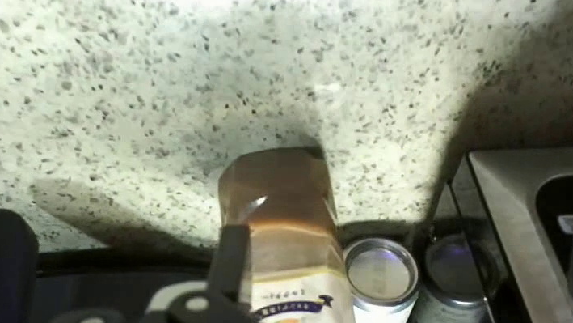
| closer: pixel [271, 21] or the silver-topped can @ [381, 280] | Pixel [271, 21] |
| pixel [61, 252] depth from viewpoint | 364 mm |
| distance from camera to pixel [103, 45] | 259 mm |
| depth at pixel [132, 163] | 313 mm |
| closer to viewer pixel [323, 284] vs pixel [363, 221] | Pixel [323, 284] |
| sensor-to-pixel [395, 133] distance | 312 mm |
| range pixel [363, 221] to the silver-topped can @ [381, 280] | 38 mm |
